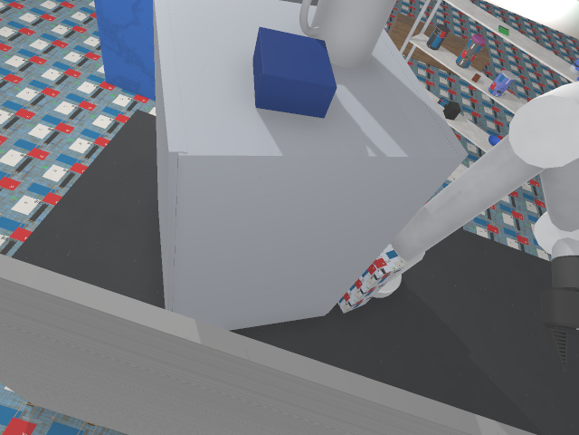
Input: What distance is pixel <404, 279> from the camera at?
Output: 96.7 cm
Input: How far is the box located at <292, 73> from where the picture was taken?
Output: 38.4 cm
Input: I'm wondering how far the box located at <292, 73> is from pixel <141, 82>.
Output: 178.7 cm
Input: Need depth of pixel <374, 308> from the camera.
Output: 89.4 cm
